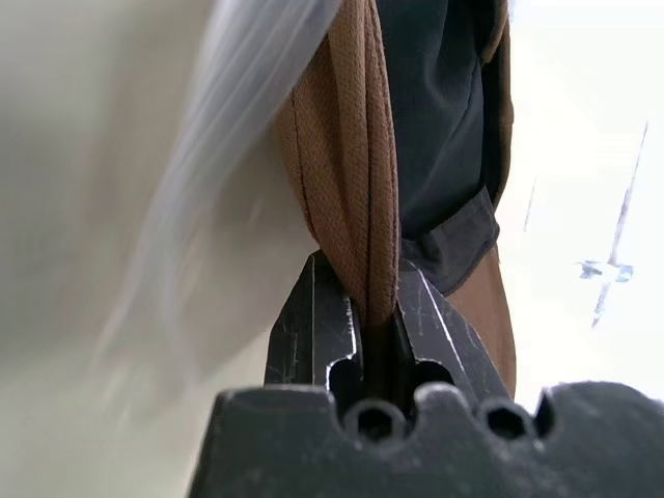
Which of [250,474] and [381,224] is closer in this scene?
[250,474]

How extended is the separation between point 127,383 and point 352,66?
0.120 meters

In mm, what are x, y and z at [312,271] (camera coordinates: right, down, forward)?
(-3, 4, 78)

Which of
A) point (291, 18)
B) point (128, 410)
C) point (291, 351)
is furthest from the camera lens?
point (128, 410)

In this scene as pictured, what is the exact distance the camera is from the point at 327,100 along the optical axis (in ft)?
0.249

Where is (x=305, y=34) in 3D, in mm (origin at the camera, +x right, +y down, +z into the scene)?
(-4, -43, 82)

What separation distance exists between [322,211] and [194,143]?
71mm

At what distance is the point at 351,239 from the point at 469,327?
2.4 cm

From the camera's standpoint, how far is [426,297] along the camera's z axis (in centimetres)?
7.2

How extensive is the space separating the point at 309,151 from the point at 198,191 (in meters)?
0.069

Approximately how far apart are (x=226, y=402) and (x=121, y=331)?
0.303ft

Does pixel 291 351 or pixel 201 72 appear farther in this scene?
pixel 201 72

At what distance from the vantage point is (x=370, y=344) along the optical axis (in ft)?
0.235

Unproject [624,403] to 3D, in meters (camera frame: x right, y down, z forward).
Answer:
(0.034, 0.018, 0.047)

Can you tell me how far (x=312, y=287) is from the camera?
0.073m

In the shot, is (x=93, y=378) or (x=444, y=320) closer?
(x=444, y=320)

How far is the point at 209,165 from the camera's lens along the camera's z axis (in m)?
0.131

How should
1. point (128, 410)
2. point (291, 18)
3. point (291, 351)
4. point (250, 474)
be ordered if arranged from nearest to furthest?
1. point (250, 474)
2. point (291, 351)
3. point (291, 18)
4. point (128, 410)

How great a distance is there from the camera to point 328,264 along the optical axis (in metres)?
0.080

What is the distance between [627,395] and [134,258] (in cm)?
12.2

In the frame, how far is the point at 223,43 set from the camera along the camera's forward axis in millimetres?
115

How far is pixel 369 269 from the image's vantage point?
70mm

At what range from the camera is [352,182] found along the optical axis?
0.229 ft
